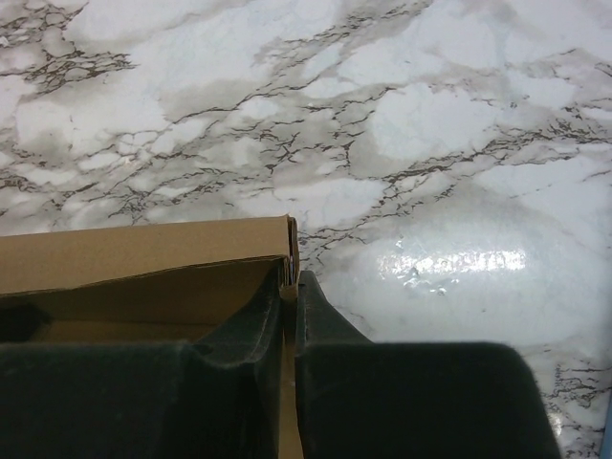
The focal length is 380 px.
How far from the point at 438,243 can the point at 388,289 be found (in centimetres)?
3.4

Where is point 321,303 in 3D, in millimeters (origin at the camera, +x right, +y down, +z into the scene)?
(4, 21, 108)

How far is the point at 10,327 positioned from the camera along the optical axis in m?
0.157

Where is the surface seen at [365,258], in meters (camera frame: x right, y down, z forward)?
(0.028, 0.013, 0.187)

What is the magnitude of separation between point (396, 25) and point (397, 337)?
0.553ft

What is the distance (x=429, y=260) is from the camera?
7.24 inches

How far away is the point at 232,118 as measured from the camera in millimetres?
208

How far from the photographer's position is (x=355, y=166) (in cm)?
19.6

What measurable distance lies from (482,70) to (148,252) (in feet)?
0.620

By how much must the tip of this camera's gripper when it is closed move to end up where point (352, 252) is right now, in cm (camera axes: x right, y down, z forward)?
(2.8, -0.9, 3.9)

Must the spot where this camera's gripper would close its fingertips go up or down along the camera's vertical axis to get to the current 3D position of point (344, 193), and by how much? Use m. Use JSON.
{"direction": "up", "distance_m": 0.039}

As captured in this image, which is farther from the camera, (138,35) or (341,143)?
(138,35)

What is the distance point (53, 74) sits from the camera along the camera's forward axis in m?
0.225

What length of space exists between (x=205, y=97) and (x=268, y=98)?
1.44 inches

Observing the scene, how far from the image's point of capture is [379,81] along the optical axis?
8.01 inches

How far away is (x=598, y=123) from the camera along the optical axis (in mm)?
188

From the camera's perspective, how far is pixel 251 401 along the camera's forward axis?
0.051 metres

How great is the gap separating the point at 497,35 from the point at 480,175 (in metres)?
0.081

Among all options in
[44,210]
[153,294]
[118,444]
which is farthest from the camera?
[44,210]

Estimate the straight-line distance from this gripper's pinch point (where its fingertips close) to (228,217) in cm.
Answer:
6.7

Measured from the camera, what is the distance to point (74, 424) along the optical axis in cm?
3.0

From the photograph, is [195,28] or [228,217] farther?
[195,28]

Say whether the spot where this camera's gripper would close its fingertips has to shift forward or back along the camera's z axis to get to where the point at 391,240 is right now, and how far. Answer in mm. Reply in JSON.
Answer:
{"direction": "forward", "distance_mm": 38}

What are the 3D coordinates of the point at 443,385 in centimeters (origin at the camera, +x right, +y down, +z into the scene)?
(1.1, 1.3, 3.2)

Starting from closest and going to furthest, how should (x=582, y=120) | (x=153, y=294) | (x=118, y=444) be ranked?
(x=118, y=444), (x=153, y=294), (x=582, y=120)

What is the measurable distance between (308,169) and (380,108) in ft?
0.167
